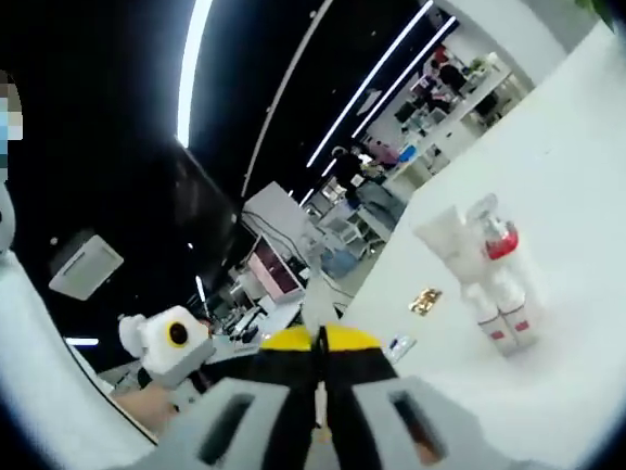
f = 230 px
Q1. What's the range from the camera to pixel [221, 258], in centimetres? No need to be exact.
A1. Depth: 86 cm.

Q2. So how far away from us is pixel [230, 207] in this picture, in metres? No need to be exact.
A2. Close to 0.57 m.

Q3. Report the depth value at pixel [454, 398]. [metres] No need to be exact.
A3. 0.18 m from the camera.

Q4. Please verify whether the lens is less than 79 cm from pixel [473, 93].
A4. No

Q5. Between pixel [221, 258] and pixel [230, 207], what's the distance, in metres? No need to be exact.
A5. Around 0.36 m.

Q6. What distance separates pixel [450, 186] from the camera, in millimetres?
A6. Pixel [450, 186] sits about 756 mm away.

